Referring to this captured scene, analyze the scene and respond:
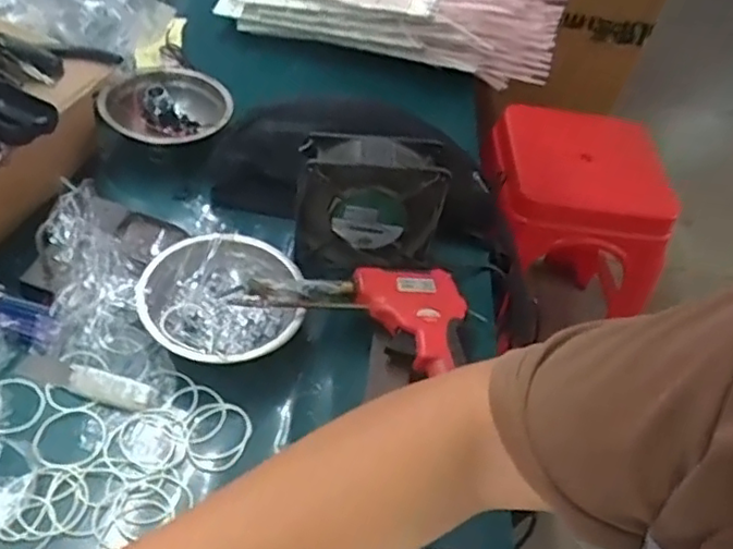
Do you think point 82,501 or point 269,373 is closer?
point 82,501

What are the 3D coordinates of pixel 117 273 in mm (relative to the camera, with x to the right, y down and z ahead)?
(-198, 0, 545)

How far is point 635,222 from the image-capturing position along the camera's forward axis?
1.17 meters

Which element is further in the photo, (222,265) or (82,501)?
(222,265)

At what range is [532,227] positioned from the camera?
1.17 m

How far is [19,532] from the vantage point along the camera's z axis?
0.43 m

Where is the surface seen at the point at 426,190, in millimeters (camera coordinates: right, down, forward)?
(47, -67, 558)

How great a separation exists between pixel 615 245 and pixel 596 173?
7.74 inches

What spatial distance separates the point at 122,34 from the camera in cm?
66.4

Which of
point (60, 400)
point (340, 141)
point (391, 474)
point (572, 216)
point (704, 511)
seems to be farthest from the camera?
point (572, 216)

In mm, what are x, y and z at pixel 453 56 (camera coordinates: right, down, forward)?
(102, -256, 821)

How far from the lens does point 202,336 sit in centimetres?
53.8

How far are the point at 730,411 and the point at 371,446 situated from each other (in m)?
0.16

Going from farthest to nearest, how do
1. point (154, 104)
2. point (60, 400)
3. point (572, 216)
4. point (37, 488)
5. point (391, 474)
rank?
point (572, 216) > point (154, 104) > point (60, 400) > point (37, 488) > point (391, 474)

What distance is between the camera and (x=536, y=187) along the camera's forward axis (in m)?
1.37

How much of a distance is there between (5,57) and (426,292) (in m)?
0.40

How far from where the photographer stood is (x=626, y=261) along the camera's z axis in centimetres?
124.1

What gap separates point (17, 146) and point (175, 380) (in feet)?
0.71

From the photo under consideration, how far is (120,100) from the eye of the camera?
2.259 feet

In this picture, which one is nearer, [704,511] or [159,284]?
[704,511]

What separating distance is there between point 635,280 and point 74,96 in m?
1.02

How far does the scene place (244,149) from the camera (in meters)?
0.63
